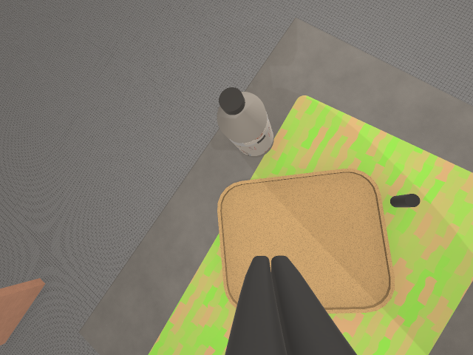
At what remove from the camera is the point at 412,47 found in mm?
1288

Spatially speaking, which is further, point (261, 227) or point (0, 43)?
point (0, 43)

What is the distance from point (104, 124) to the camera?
1608 mm

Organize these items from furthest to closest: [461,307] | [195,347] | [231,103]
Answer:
[195,347] → [461,307] → [231,103]

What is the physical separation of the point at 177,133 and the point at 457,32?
1.41 meters

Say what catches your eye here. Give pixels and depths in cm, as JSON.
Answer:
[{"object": "tray", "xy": [312, 235], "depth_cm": 47.3}, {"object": "bottle", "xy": [244, 122], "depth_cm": 35.8}, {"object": "cylinder", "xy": [405, 200], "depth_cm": 39.2}]

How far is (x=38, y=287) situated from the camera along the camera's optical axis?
1534mm

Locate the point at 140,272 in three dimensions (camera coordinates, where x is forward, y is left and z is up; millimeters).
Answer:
(538, 186, -185)

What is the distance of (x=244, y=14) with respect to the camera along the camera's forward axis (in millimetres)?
1492

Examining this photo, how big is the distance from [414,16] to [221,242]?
1469mm

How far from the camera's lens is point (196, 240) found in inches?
20.50

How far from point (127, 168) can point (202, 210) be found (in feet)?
3.82

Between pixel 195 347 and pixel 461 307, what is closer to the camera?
pixel 461 307

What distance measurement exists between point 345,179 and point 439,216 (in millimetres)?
151

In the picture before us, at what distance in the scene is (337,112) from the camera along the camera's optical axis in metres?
0.49

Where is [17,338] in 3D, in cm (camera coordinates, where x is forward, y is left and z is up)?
(157.6, 125.0, -91.7)

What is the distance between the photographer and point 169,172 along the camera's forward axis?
1485 millimetres

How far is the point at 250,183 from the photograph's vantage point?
0.51m
